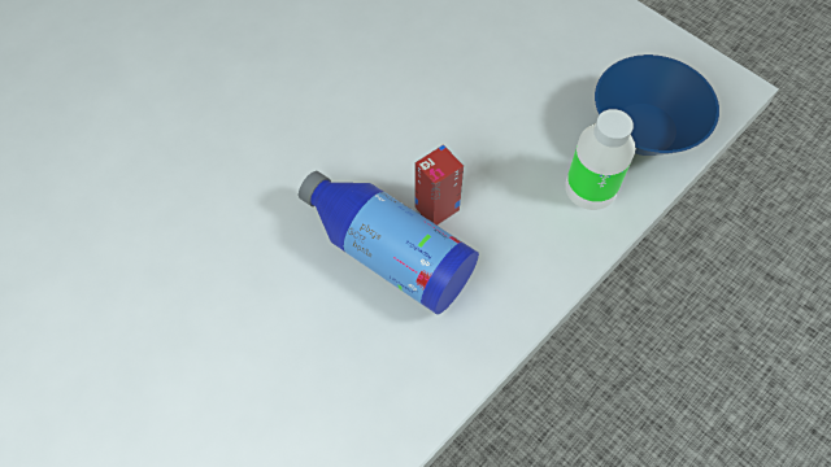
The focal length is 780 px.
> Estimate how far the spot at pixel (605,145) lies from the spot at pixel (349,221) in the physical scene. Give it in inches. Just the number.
9
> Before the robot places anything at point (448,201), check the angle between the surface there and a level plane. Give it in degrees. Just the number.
90
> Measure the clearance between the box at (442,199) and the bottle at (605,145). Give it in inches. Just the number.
4
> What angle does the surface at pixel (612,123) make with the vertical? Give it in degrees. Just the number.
90
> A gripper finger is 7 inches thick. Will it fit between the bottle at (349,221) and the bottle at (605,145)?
no
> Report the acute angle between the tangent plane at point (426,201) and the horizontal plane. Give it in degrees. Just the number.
90
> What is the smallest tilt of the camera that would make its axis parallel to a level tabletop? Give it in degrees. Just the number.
61
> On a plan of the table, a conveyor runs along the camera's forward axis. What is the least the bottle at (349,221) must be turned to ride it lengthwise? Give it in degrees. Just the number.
53
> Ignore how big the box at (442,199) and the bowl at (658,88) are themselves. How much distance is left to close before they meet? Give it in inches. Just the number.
6
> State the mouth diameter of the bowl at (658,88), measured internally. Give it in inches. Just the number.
4
